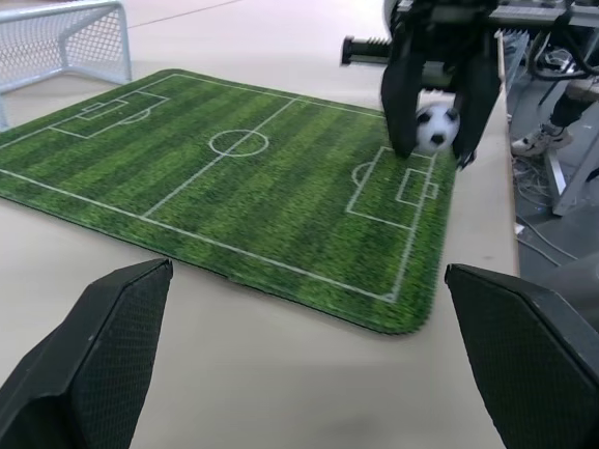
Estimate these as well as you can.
Input: From this vantage point, how far off is the ball? Round it.
Output: 7 in
